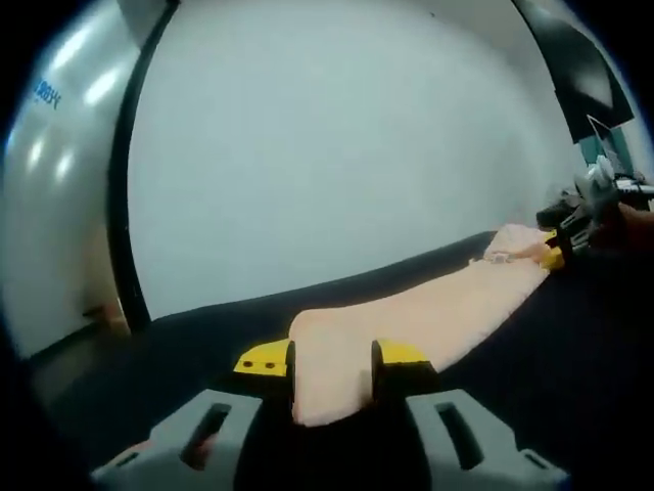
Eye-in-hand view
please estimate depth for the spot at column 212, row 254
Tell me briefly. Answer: I'd say 495 millimetres.
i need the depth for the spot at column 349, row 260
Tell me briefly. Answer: I'd say 589 millimetres.
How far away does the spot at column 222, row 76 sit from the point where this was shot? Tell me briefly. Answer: Maybe 471 millimetres.
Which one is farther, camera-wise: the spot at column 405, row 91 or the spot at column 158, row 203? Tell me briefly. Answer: Looks like the spot at column 405, row 91.
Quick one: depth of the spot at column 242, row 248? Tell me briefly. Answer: 516 millimetres or so.
